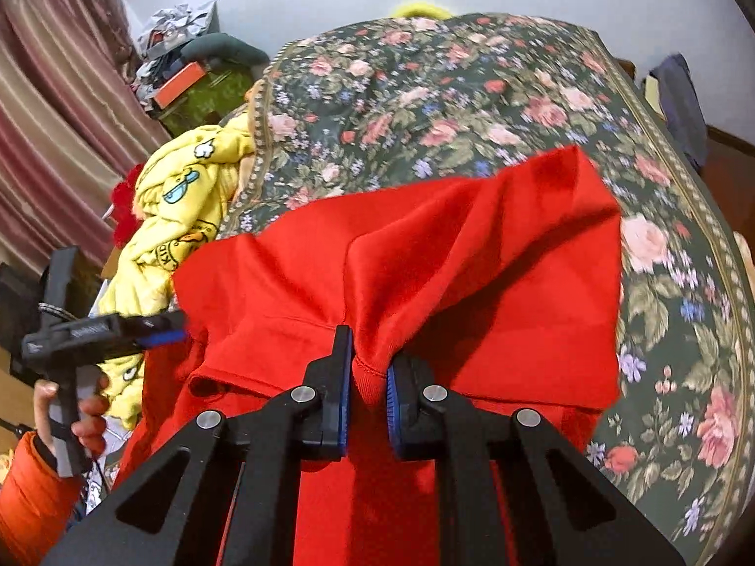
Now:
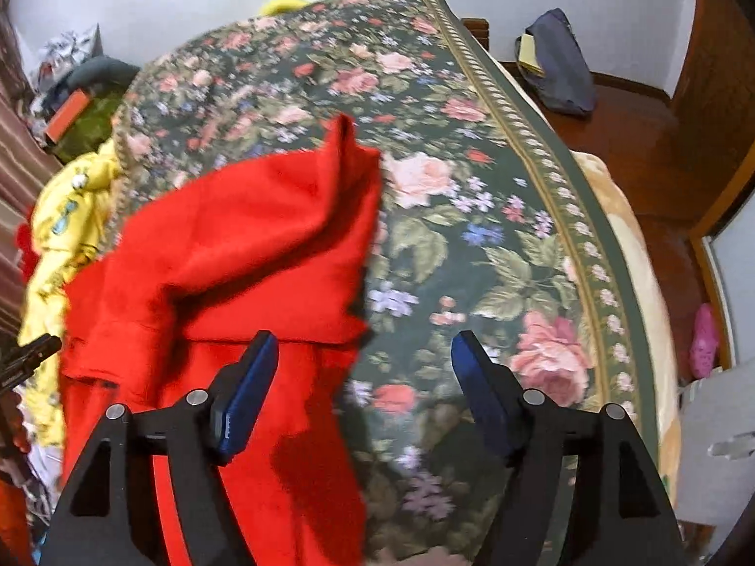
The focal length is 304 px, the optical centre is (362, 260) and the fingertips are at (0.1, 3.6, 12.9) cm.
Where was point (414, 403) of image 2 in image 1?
[633, 463]
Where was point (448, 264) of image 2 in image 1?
[669, 336]
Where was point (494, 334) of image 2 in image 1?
[692, 403]
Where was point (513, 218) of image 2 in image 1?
[710, 299]
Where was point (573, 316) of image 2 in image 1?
[736, 393]
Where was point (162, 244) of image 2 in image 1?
[348, 243]
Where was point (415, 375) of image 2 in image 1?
[640, 439]
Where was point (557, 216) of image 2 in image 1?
[732, 300]
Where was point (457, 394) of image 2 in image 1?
[660, 455]
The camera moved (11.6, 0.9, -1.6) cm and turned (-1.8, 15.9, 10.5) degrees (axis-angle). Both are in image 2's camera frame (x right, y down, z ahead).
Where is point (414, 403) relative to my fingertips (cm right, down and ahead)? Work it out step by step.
Same point in image 1: (633, 463)
Lens distortion: too large to triangulate
Estimated depth ≈ 14.9 cm
Right of the camera ≈ 2.8 cm
Down from the camera ≈ 7.7 cm
From the fingertips = (right, down, depth) - fingertips = (2.8, 7.7, 14.9) - (0.1, 3.6, 12.9) = (2.7, 4.1, 2.0) cm
If I closed now, would that point be between the fingertips? no
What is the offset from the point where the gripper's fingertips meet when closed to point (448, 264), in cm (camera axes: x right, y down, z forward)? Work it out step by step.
Same point in image 1: (669, 336)
Lens distortion: too large to triangulate
Estimated depth ≈ 18.6 cm
Right of the camera ≈ 5.5 cm
Down from the camera ≈ 0.3 cm
From the fingertips = (right, down, depth) - fingertips = (5.5, 0.3, 18.6) - (0.1, 3.6, 12.9) = (5.4, -3.3, 5.7) cm
If I closed now, would that point be between the fingertips? no
